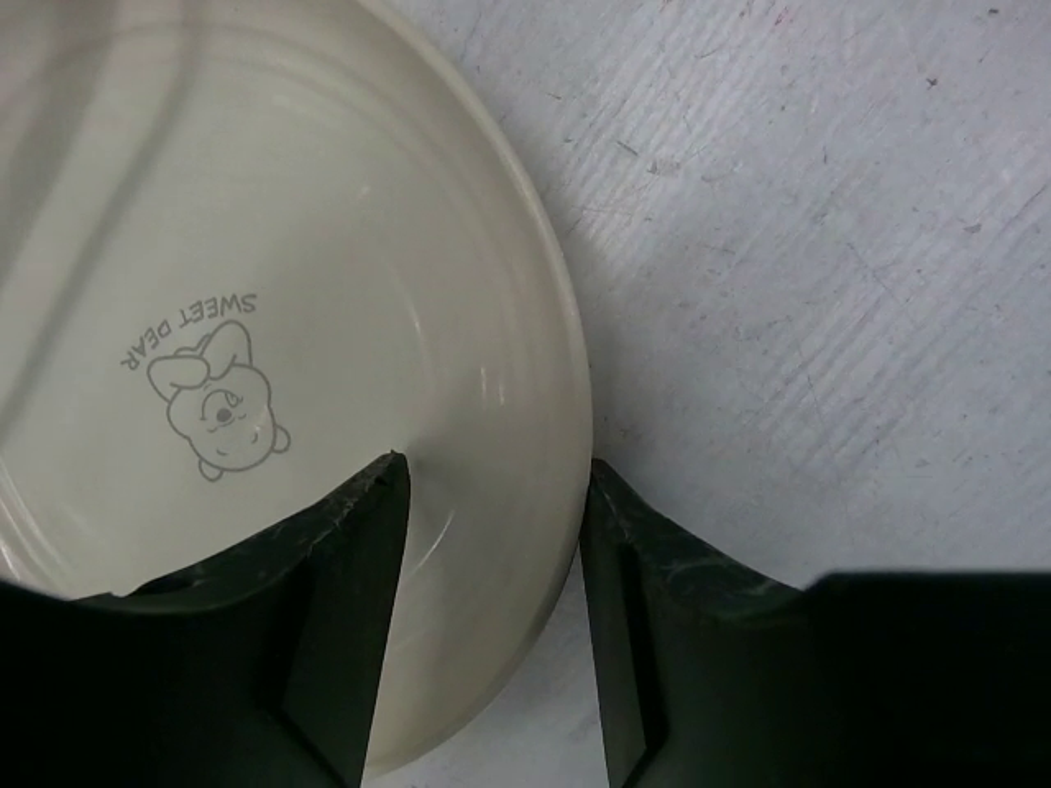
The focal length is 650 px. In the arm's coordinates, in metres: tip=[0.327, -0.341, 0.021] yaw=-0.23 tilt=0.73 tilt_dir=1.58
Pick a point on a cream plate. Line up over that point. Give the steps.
Cream plate: at (248, 296)
Spot straight below the gripper: (489, 472)
Error right in the picture: about -0.060 m
Error up in the picture: about 0.040 m
Picture right, in the arm's axes = (cos(yaw), sin(yaw)) = (cos(-0.23), sin(-0.23)) = (0.974, -0.228)
Picture up, in the arm's axes = (-sin(yaw), cos(yaw)) = (0.228, 0.974)
Move = error right * picture right + error up * picture up = -0.060 * (0.974, -0.228) + 0.040 * (0.228, 0.974) = (-0.049, 0.053) m
Target = tip + move = (0.327, -0.341) + (-0.049, 0.053) = (0.278, -0.288) m
Distance to move = sqrt((-0.049)^2 + 0.053^2) = 0.072 m
Lined up already (within 0.02 m)? 0.072 >= 0.02, so no
